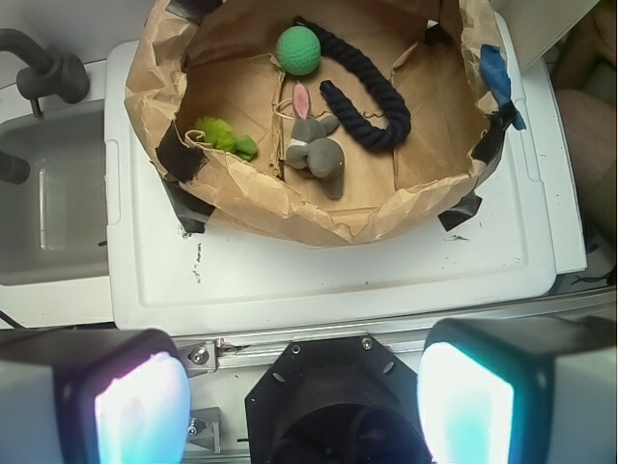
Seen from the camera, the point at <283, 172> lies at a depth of eleven inches.
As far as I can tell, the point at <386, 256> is eleven inches from the camera.
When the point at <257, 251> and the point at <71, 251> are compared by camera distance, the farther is the point at <71, 251>.
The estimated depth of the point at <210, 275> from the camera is eleven inches.
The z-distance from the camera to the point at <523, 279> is eleven inches.
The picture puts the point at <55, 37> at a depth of eleven inches.
